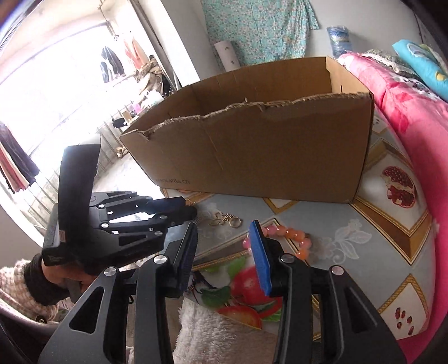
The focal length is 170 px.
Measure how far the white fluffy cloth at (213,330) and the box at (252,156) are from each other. approx. 160 mm
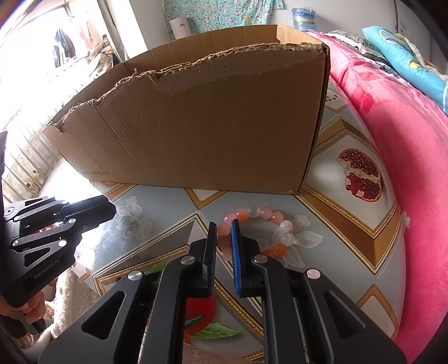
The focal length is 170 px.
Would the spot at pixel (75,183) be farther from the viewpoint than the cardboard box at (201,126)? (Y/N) Y
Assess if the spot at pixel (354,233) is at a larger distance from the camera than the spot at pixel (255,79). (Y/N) Y
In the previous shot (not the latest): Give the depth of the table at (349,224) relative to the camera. approx. 126 mm
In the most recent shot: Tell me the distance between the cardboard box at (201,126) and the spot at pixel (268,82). approx. 44 mm
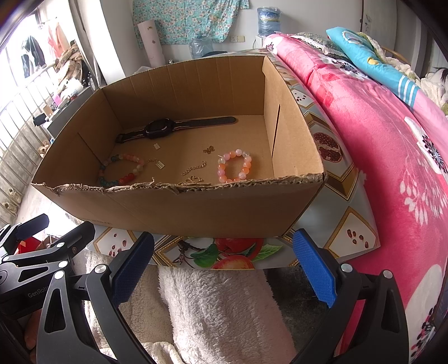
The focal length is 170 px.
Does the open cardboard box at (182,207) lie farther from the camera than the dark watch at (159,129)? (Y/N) N
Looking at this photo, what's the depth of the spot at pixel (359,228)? approx. 153 mm
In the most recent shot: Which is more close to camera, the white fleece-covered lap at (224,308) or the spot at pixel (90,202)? the spot at pixel (90,202)
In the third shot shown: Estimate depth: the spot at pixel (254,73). approx. 216 mm
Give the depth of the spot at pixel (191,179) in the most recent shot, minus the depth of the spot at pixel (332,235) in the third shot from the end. 94 mm
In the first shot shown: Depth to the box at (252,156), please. approx. 150 mm
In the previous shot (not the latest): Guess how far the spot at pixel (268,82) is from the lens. approx. 63 mm
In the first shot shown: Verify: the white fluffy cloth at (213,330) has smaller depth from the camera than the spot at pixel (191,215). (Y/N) Y
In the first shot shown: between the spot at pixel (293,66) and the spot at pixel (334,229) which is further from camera the spot at pixel (293,66)
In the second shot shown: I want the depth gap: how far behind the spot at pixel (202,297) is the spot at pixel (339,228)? approx. 37 mm
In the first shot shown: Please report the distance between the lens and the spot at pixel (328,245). approx. 125 mm
